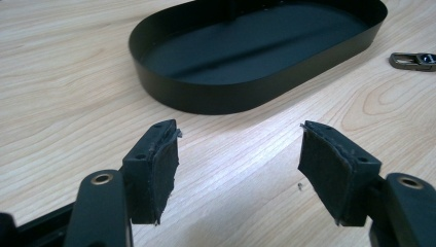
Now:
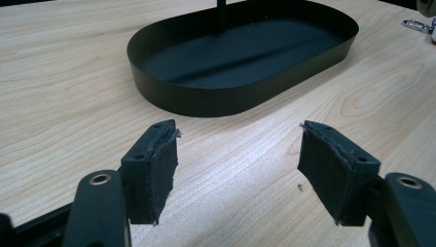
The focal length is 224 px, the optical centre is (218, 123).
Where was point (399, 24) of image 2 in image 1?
[435, 5]
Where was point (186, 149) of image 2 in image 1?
[189, 151]
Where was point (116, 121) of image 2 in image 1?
[117, 119]
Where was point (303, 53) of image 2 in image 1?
[322, 41]
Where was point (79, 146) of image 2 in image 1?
[78, 146]
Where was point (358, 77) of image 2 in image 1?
[384, 68]
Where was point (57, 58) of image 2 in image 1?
[61, 50]
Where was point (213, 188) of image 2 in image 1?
[216, 195]
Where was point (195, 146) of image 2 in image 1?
[199, 147]
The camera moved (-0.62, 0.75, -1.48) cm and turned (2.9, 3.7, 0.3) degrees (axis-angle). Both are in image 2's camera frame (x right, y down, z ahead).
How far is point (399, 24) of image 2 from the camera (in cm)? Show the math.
Same point in image 1: (435, 5)
Lens distortion: small
Corrected for the turn = (435, 5) rotated by (-2.9, -3.7, -0.3) degrees = (403, 24)
Disparity in x = 403 − 399 = 4 px, too small to triangulate
Estimated depth ≈ 36.2 cm
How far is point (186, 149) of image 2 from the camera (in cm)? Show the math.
Same point in image 1: (189, 151)
Lens distortion: small
Corrected for the turn = (189, 151) rotated by (-2.9, -3.7, -0.3) degrees = (174, 163)
Disparity in y = 163 − 149 = 14 px
Pixels from centre = 163 − 123 = 40 px
Depth = (focal length × move down − pixels from centre × move ahead) ÷ disparity = (224 × 0.75 − 40 × (-1.48)) ÷ 14 = (168 − (-59.2)) ÷ 14 = 227.2 ÷ 14 = 16.2 cm
